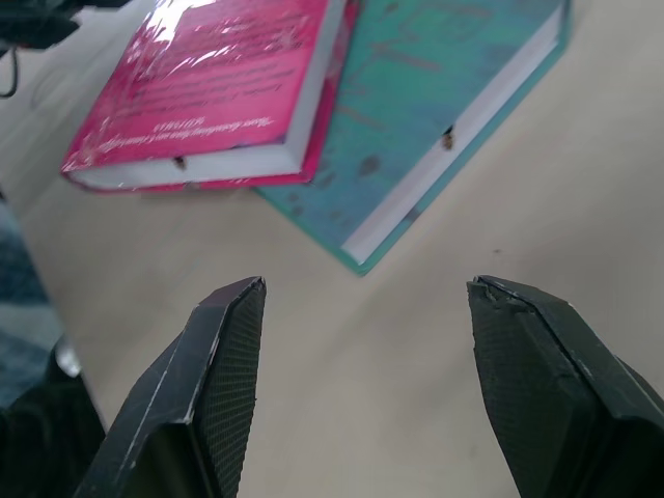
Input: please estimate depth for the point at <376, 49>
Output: 226 millimeters
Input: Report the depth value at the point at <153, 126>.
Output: 223 millimeters
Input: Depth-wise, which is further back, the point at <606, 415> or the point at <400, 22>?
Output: the point at <400, 22>
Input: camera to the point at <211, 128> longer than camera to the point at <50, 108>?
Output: no
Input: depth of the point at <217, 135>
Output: 196 millimeters
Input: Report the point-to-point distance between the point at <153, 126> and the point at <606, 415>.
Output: 232 millimeters
